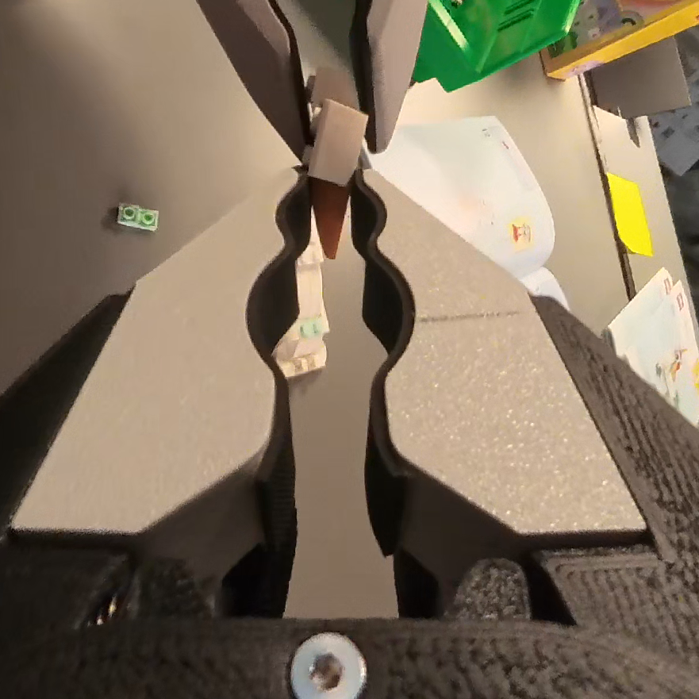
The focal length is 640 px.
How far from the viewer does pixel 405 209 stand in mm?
114

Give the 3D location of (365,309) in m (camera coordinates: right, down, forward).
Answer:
(0.003, -0.008, 0.112)

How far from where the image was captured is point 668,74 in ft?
2.178

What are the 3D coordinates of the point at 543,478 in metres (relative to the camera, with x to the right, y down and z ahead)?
(0.021, 0.013, 0.074)

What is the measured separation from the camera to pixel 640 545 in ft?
0.226

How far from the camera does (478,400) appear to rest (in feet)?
0.267

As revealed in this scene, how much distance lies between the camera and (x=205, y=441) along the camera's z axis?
76 mm

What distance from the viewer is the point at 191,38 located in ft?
0.923

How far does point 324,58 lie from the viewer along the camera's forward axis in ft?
1.133

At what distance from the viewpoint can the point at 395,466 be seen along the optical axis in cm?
7.5

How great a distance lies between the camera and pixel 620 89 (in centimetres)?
66.4

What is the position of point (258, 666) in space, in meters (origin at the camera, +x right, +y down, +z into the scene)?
(-0.007, 0.024, 0.056)
